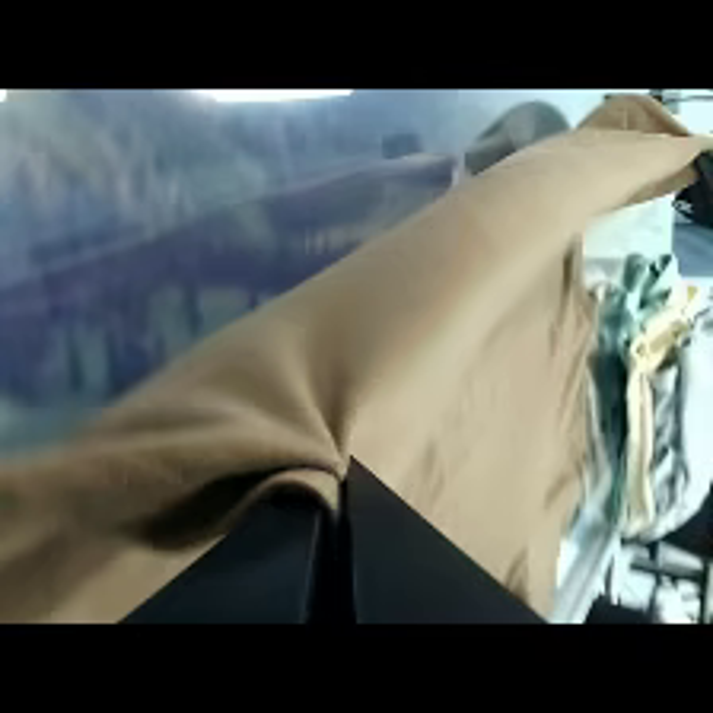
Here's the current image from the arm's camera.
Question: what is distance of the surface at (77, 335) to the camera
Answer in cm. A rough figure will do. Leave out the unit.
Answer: 26

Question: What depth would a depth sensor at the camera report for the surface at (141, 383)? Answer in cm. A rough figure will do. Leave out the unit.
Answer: 28

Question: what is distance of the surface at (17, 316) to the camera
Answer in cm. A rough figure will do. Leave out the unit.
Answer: 24

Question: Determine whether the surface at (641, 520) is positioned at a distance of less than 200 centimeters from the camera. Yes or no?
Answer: yes

